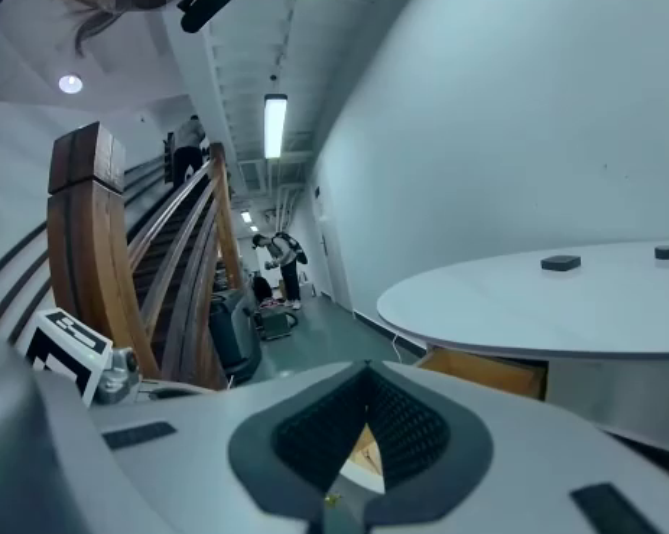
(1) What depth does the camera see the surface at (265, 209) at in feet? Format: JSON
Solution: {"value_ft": 14.5}
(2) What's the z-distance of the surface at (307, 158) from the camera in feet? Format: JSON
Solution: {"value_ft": 10.2}
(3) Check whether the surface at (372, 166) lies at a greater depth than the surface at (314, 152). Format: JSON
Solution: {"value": false}
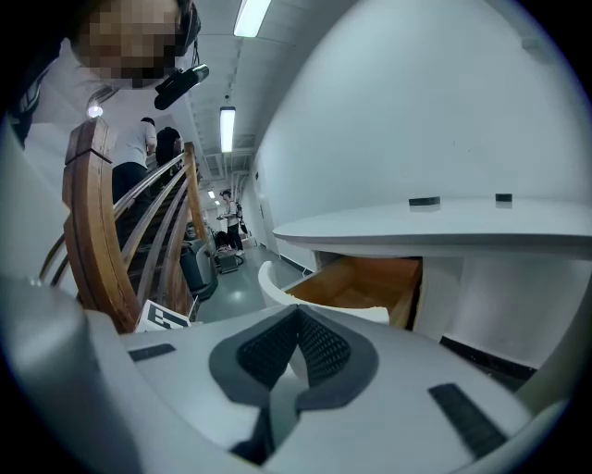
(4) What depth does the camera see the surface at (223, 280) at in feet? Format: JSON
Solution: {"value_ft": 6.6}
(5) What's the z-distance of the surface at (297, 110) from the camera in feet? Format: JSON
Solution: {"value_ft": 3.6}
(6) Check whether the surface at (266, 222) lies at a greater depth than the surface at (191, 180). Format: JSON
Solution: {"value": true}
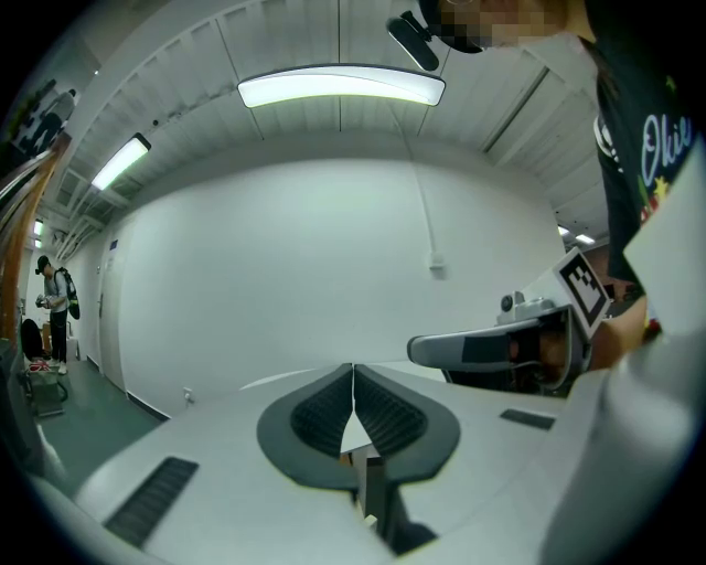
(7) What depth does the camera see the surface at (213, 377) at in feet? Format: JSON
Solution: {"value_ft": 2.7}
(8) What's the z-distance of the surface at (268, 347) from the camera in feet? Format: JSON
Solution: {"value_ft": 2.9}
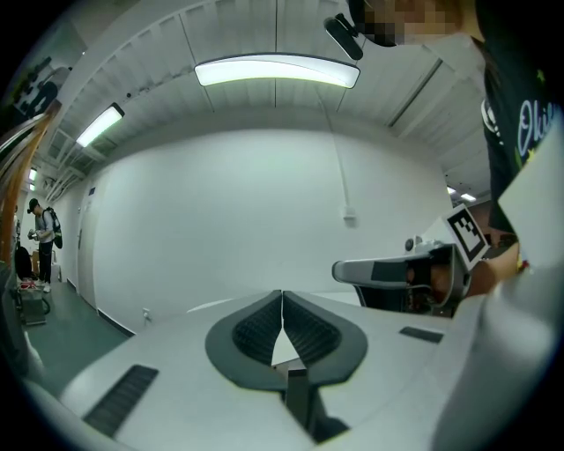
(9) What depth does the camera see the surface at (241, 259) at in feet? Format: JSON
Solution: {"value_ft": 3.0}
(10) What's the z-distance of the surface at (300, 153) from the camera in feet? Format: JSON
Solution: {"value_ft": 3.5}
